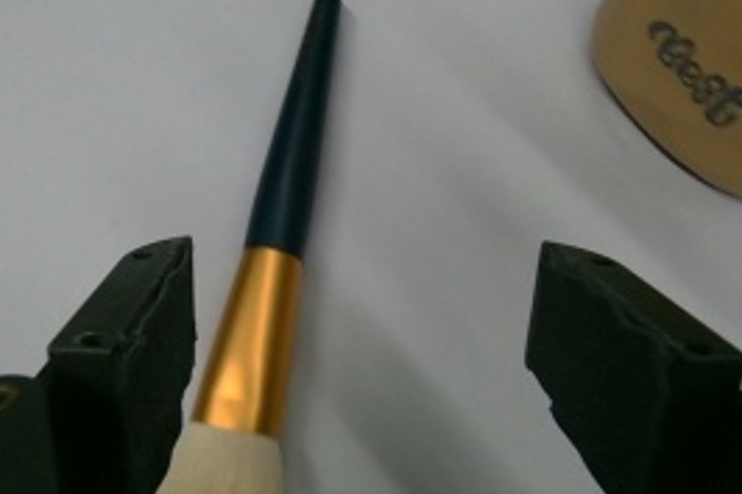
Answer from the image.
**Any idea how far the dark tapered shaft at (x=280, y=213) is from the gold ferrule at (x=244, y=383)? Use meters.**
0.046 meters.

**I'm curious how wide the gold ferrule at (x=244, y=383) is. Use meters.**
0.018 meters.

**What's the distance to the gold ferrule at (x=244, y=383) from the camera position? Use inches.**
5.8 inches.

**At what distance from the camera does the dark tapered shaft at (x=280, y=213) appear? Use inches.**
6.5 inches.

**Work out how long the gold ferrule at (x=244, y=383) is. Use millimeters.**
45 millimeters.

